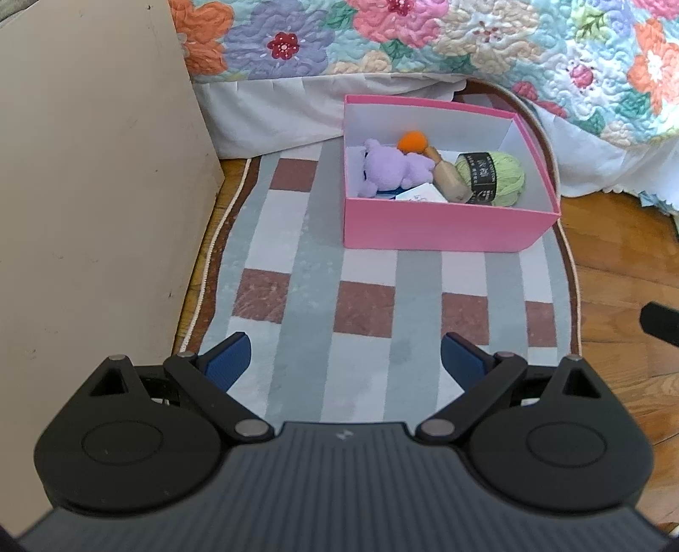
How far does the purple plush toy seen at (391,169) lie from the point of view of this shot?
Somewhere near 41.9 centimeters.
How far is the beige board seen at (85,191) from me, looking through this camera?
18.4 centimeters or so.
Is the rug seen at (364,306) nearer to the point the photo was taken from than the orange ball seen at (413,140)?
yes
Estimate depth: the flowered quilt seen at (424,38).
36.6 centimeters from the camera.
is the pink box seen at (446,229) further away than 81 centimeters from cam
no
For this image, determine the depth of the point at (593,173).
Around 41.5 centimeters.
